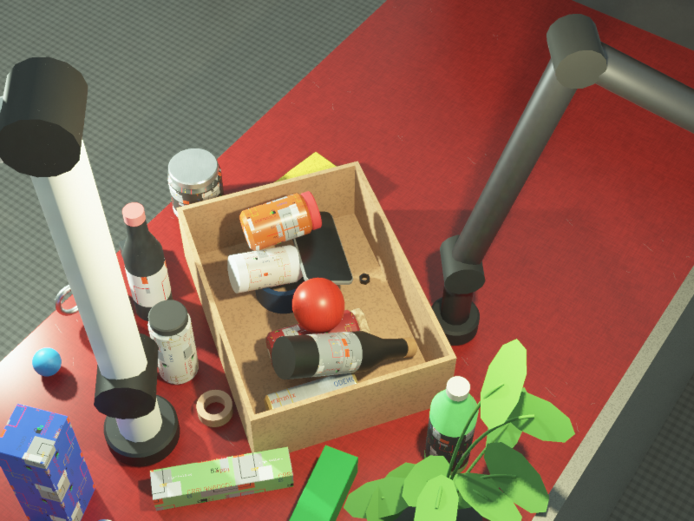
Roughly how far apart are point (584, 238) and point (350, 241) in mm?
389

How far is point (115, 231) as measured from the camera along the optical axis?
114.43 inches

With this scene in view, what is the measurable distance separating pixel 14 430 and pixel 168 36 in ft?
7.410

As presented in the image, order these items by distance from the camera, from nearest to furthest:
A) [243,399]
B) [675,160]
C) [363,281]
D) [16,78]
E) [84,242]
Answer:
[16,78] → [84,242] → [243,399] → [363,281] → [675,160]

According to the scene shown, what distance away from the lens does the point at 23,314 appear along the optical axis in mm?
2735

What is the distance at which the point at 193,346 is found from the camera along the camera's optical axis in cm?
157.2

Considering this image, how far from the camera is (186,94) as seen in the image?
3.240m

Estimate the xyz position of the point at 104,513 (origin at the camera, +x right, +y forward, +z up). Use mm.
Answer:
(-334, 1487, -349)

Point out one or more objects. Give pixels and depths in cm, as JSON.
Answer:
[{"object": "bottle", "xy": [451, 422], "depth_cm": 141.8}]

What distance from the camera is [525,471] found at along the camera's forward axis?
1251 millimetres

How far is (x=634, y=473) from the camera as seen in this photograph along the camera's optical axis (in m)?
2.472

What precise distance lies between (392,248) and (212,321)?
294 mm

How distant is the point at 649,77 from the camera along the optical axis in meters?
1.243

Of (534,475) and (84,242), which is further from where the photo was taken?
(534,475)

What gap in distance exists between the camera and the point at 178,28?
3.427 metres

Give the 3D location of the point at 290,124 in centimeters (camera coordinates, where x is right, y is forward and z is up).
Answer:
(-10.3, 195.9, 24.7)

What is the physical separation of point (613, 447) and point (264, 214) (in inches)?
24.05

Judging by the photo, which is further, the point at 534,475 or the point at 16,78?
the point at 534,475
